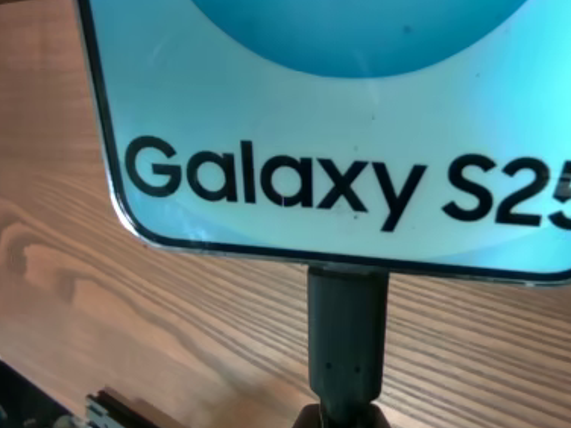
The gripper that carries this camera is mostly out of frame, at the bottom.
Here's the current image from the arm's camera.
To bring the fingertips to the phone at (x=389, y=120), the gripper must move 0.01 meters to the right, 0.06 meters up and 0.01 meters back.
